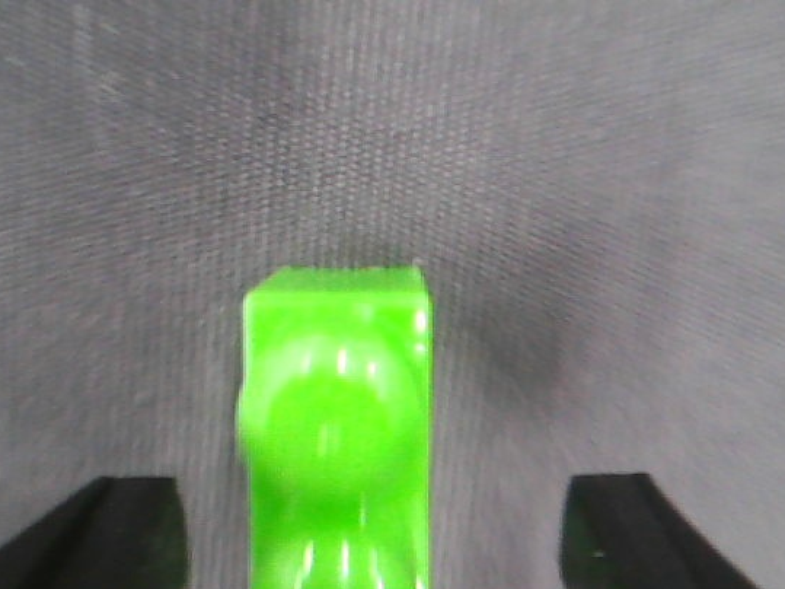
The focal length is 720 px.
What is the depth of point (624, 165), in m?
0.138
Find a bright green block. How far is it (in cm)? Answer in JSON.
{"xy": [334, 401], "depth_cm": 10.1}
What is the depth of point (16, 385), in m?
0.151
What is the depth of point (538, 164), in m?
0.138
